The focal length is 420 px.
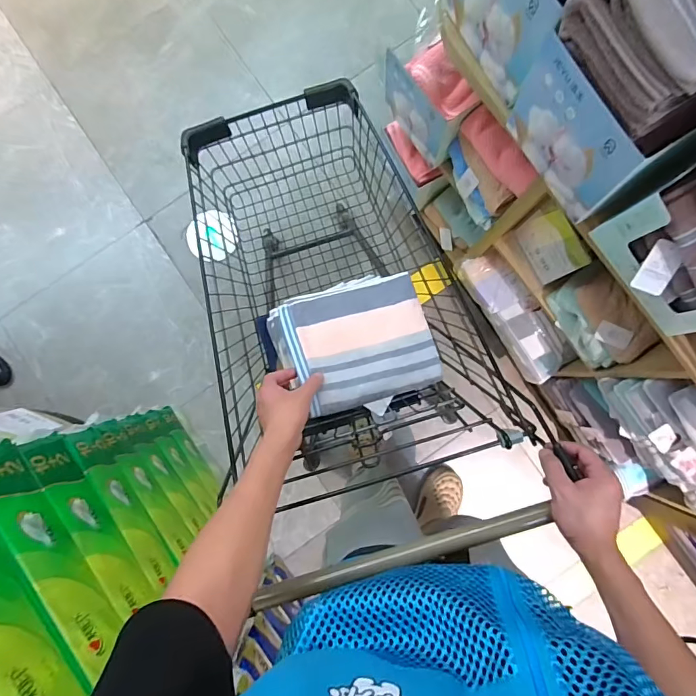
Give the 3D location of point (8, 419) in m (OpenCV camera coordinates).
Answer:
(-0.990, 0.210, 1.229)

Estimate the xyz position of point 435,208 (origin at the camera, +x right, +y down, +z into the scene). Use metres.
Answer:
(0.261, -0.417, 1.258)

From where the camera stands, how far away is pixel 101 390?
1520 millimetres

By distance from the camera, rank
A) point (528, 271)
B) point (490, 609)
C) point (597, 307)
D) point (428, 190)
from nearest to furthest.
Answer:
1. point (490, 609)
2. point (597, 307)
3. point (528, 271)
4. point (428, 190)

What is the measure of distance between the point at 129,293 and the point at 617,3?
153.0cm

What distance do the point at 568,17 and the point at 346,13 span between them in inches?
54.21

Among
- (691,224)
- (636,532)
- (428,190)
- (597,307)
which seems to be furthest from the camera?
(636,532)

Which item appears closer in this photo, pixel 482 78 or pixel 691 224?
pixel 691 224

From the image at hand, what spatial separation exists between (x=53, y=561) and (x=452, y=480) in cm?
109.4

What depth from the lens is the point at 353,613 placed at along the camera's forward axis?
1.307ft

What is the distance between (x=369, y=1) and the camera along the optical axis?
1.519m

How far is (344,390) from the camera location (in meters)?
0.654

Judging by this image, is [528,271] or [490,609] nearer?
[490,609]

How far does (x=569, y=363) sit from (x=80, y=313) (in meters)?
1.619

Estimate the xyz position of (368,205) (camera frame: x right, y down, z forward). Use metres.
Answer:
(0.049, -0.342, 1.008)

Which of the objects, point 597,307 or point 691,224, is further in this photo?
point 597,307

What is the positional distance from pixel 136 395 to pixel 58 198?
2.526 feet

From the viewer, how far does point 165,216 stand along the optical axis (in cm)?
151.8

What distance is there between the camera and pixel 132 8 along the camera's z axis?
5.239ft

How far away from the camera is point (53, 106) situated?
1573mm

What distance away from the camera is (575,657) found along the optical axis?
11.89 inches

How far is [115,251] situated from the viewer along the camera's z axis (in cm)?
150.9

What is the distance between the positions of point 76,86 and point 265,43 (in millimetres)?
731
